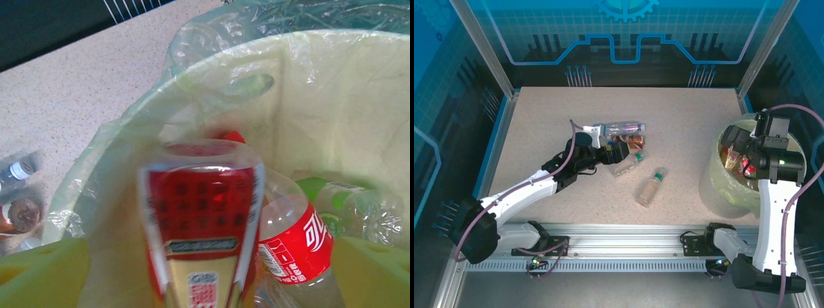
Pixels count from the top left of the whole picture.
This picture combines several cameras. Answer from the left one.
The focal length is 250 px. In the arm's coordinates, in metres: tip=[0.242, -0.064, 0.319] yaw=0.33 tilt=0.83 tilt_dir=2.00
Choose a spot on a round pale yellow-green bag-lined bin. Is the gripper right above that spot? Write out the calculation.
Round pale yellow-green bag-lined bin: at (332, 96)
Spot straight below the gripper: (214, 250)
Offset right in the image ≈ 0.081 m
Offset up in the image ≈ 0.100 m
Image right, in the arm's axes = (cos(yaw), sin(yaw)) = (cos(0.33), sin(0.33)) = (0.946, 0.324)
Image up, in the arm's axes = (-sin(yaw), cos(yaw)) = (-0.324, 0.946)
Move = offset right × image right + offset up × image up = 0.081 × (0.946, 0.324) + 0.100 × (-0.324, 0.946) = (0.044, 0.121) m
New position = tip + move = (0.242, -0.064) + (0.044, 0.121) = (0.286, 0.057) m
Length of the move = √(0.044² + 0.121²) = 0.129 m
Lined up (within 0.02 m)? 0.129 ≥ 0.02, so no
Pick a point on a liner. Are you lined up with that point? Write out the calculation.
Liner: at (211, 38)
Spot straight below the gripper: (214, 250)
Offset right in the image ≈ 0.002 m
Offset up in the image ≈ 0.106 m
Image right, in the arm's axes = (cos(yaw), sin(yaw)) = (cos(0.33), sin(0.33)) = (0.946, 0.324)
Image up, in the arm's axes = (-sin(yaw), cos(yaw)) = (-0.324, 0.946)
Move = offset right × image right + offset up × image up = 0.002 × (0.946, 0.324) + 0.106 × (-0.324, 0.946) = (-0.032, 0.101) m
New position = tip + move = (0.242, -0.064) + (-0.032, 0.101) = (0.210, 0.037) m
Length of the move = √((-0.032)² + 0.101²) = 0.106 m
Lined up (within 0.02 m)? 0.106 ≥ 0.02, so no
